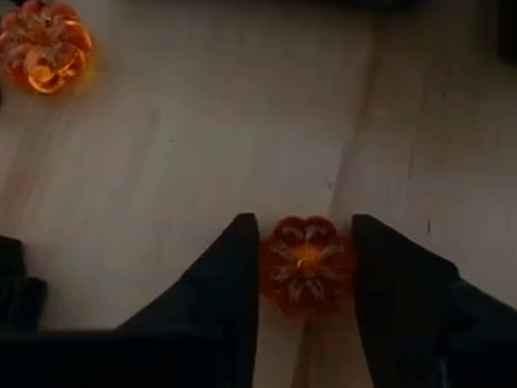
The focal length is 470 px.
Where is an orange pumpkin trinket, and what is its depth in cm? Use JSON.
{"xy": [41, 44], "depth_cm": 11.6}
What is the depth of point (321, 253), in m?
0.104
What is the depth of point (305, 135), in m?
0.120
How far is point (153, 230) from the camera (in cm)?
11.4
